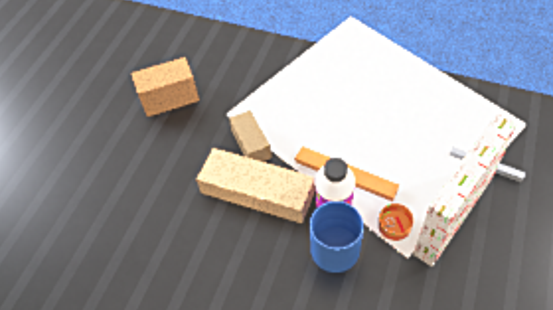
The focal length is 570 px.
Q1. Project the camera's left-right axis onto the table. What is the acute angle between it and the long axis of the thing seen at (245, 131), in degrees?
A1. 66°

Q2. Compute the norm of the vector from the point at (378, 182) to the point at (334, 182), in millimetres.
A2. 112 mm

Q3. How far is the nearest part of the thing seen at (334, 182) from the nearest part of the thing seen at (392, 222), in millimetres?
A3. 39 mm

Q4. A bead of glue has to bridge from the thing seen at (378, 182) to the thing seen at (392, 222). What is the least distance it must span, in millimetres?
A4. 13 mm

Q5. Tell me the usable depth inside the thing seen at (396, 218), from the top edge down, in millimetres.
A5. 18 mm

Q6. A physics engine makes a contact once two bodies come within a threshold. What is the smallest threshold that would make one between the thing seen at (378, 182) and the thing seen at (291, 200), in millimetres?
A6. 30 mm

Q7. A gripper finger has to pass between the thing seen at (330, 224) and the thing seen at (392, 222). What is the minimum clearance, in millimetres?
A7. 32 mm

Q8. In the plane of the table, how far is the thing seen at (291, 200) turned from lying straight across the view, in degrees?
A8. 21°

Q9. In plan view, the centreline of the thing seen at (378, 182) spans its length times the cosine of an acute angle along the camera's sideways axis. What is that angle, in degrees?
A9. 28°

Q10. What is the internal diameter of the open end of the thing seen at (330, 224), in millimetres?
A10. 63 mm

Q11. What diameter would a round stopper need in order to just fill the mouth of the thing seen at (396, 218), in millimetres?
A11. 44 mm

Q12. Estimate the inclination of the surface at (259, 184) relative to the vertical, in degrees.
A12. 89°

